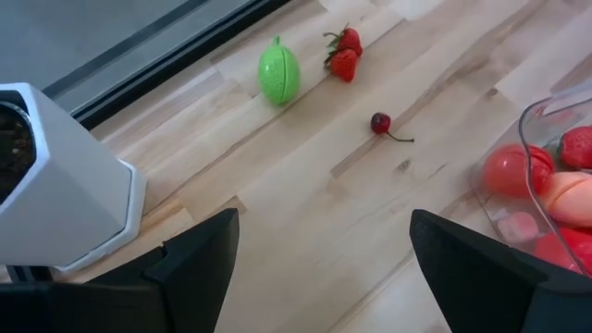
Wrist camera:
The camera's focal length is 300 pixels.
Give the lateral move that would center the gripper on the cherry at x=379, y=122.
right 0.08m

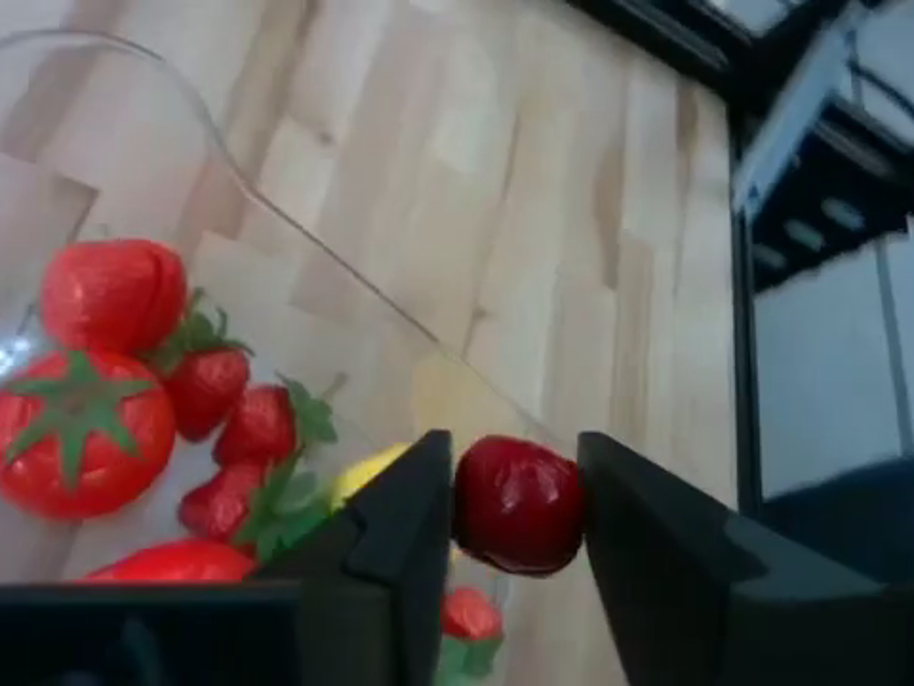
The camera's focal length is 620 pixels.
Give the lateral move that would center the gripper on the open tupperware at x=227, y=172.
left 0.12m

